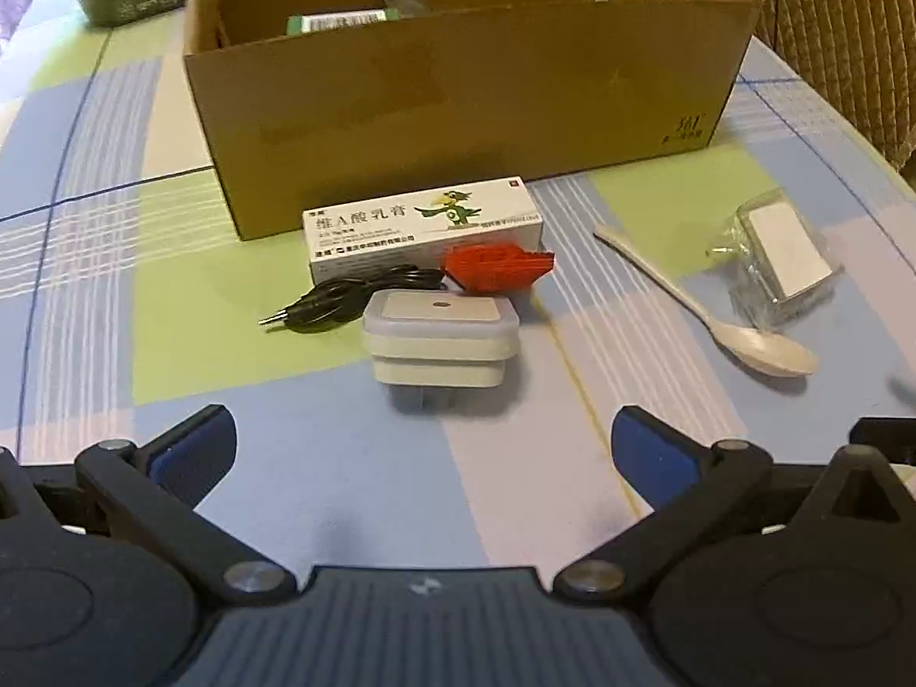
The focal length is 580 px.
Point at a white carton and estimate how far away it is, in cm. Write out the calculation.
Position in the image: (369, 236)
Opposite edges: (308, 248), (538, 211)
Size in the image = √((538 − 308)² + (248 − 211)²) = 233 px
Physical size ≈ 12.3 cm
Depth = focal length × physical size / size in the image = 580 × 12.3 / 233 = 30.6 cm
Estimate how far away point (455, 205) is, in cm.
30.9
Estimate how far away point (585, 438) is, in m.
0.253
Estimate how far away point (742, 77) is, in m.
0.457
